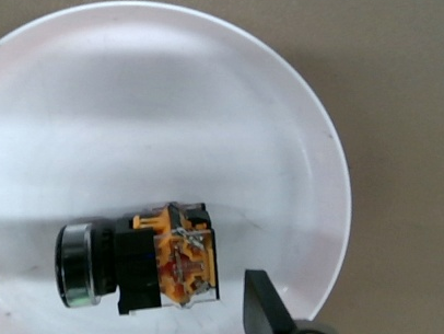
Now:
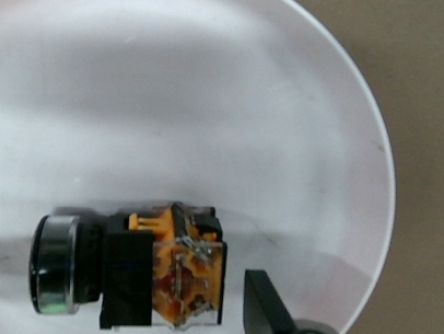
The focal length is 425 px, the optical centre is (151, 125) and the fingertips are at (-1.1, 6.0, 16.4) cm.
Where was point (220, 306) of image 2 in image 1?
[216, 283]
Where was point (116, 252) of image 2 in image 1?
[125, 248]
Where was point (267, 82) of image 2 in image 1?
[232, 93]
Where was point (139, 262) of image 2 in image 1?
[145, 254]
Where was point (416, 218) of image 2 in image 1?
[376, 191]
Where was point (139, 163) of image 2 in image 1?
[136, 173]
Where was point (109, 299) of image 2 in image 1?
[125, 289]
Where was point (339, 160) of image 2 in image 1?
[300, 150]
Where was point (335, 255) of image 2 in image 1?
[309, 231]
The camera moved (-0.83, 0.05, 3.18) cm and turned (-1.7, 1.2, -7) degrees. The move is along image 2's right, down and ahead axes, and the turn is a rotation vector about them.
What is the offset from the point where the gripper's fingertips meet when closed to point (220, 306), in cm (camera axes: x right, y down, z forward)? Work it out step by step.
Match in image 1: (216, 283)
Lens distortion: small
Corrected for the turn = (216, 283) rotated by (1.7, -1.2, 7) degrees = (188, 275)
Shift in x = 188 − 220 = -32 px
Pixels from centre = 188 − 151 = 37 px
Depth = (focal length × move right − pixels from centre × move ahead) ÷ shift = (425 × (-0.83) − 37 × 3.18) ÷ (-32) = (-352.75 − 117.66) ÷ (-32) = -470.41 ÷ (-32) = 14.7 cm
Right of the camera = (x − centre x) × depth ÷ focal length = (220 − 151) × 14.7 ÷ 425 = 2.4 cm
Down from the camera = (y − centre y) × depth ÷ focal length = (306 − 125) × 14.7 ÷ 425 = 6.3 cm
From the fingertips = (right, down, depth) − fingertips = (2.4, 6.3, 14.7) − (-1.1, 6.0, 16.4) = (3.5, 0.3, -1.7) cm
Between the fingers? maybe
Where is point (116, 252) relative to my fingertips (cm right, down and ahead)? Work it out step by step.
Match in image 1: (125, 248)
Lens distortion: small
Corrected for the turn = (125, 248) rotated by (1.7, -1.2, 7) degrees = (102, 230)
Shift in y = 230 − 252 = -22 px
Pixels from centre = 230 − 125 = 105 px
Depth = (focal length × move down − pixels from centre × move ahead) ÷ shift = (425 × 0.05 − 105 × 3.18) ÷ (-22) = (21.25 − 333.9) ÷ (-22) = -312.65 ÷ (-22) = 14.2 cm
Right of the camera = (x − centre x) × depth ÷ focal length = (116 − 151) × 14.2 ÷ 425 = -1.2 cm
Down from the camera = (y − centre y) × depth ÷ focal length = (252 − 125) × 14.2 ÷ 425 = 4.2 cm
From the fingertips = (right, down, depth) − fingertips = (-1.2, 4.2, 14.2) − (-1.1, 6.0, 16.4) = (-0.1, -1.8, -2.2) cm
Between the fingers? no
